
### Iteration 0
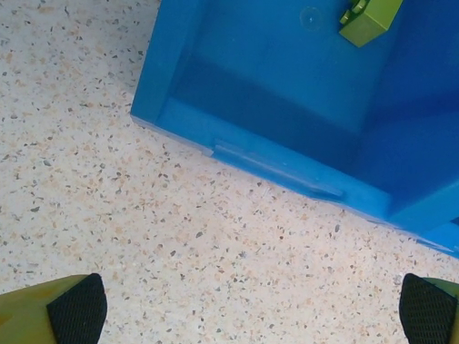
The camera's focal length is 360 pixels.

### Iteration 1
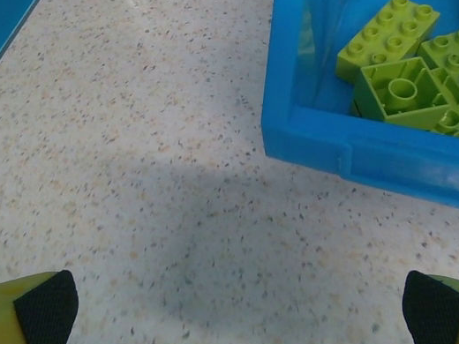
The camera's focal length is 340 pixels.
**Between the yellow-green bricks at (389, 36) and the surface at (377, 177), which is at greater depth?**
It's the yellow-green bricks at (389, 36).

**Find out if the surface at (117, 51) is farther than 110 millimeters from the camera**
yes

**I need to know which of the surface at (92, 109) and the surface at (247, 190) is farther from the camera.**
The surface at (92, 109) is farther.

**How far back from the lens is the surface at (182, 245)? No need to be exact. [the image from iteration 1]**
It's 194 millimeters away.

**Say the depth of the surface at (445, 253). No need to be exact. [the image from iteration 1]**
Around 170 millimeters.

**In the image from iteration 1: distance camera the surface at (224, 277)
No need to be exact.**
Looks like 182 millimeters.

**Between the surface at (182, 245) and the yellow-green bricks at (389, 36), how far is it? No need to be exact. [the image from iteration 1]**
That's roughly 176 millimeters.

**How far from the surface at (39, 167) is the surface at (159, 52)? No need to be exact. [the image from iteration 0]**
Close to 115 millimeters.

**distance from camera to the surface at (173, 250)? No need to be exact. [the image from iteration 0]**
I'd estimate 215 millimeters.

